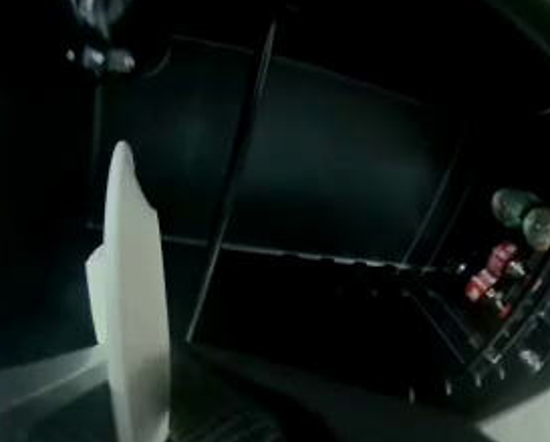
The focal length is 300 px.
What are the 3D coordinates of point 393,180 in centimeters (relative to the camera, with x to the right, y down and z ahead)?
(18.1, -5.8, 47.3)

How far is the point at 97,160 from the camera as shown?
33.0 centimetres

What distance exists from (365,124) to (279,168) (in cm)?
13.1

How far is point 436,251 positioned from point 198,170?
18.30 inches

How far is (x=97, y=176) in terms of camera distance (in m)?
0.34

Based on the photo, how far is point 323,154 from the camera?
1.388 ft

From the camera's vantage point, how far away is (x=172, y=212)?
0.41m

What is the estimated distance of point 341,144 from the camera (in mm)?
421

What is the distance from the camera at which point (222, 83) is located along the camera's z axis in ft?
1.09

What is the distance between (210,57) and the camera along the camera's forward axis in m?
0.31

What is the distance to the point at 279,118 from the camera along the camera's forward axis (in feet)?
1.24

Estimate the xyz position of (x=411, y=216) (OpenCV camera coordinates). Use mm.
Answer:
(229, -5, 521)

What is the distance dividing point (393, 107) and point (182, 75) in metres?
0.28

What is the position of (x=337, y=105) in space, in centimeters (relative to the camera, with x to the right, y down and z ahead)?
(8.5, -14.4, 38.9)

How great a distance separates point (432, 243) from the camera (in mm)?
567

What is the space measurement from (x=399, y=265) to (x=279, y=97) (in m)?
0.39
